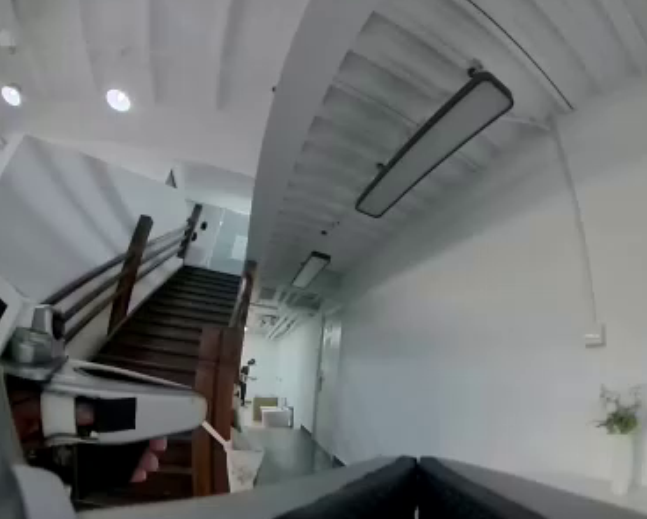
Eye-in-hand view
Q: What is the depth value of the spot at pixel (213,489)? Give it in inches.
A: About 34.9 in from the camera.
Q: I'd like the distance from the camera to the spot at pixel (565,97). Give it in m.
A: The depth is 0.996 m.
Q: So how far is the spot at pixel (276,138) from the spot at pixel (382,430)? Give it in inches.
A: That's roughly 87.3 in.
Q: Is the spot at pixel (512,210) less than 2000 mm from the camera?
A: yes
